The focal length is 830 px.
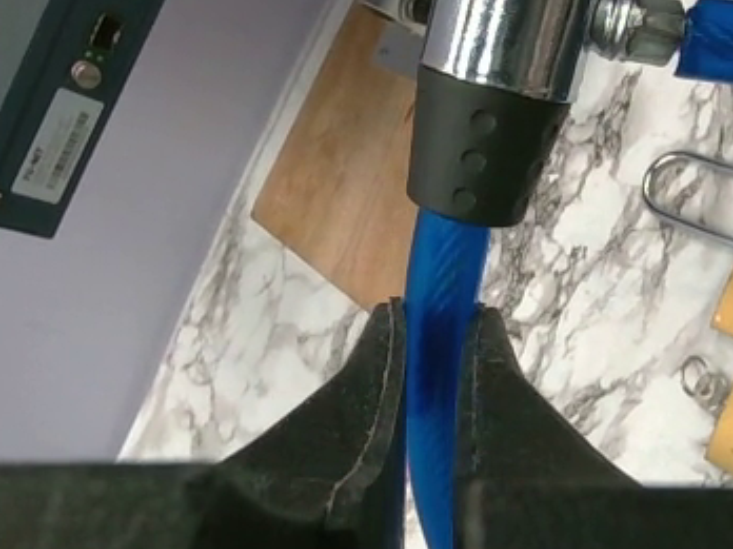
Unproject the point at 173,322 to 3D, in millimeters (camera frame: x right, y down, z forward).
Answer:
(-181, 45, 823)

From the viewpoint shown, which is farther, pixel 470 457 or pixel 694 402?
pixel 694 402

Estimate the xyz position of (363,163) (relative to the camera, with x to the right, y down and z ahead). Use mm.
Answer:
(-1, -90, 663)

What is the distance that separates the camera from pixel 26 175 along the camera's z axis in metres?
0.372

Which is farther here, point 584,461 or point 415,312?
point 415,312

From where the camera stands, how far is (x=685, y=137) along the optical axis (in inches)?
19.15

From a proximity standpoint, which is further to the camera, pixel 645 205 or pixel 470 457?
pixel 645 205

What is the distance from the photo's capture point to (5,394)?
75.6 cm

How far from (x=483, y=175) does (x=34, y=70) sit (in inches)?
11.26

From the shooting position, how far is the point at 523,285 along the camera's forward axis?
0.553 m

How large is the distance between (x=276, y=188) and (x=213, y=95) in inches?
3.89

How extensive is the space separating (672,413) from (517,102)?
399 millimetres

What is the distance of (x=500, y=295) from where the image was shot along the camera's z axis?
564mm

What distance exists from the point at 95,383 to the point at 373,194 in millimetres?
341

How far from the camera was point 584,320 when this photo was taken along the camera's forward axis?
51.6 centimetres

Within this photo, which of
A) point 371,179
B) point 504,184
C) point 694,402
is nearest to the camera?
point 504,184

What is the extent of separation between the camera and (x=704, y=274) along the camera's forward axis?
18.29 inches

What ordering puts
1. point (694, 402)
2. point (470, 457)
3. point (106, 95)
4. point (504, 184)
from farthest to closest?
point (694, 402)
point (106, 95)
point (504, 184)
point (470, 457)

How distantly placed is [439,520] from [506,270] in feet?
1.422

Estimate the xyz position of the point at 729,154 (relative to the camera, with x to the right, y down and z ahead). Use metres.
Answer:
(0.216, -0.071, 0.464)

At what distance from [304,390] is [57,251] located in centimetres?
23.8

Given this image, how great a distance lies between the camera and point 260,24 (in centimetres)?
73.1

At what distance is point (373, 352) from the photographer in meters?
0.119
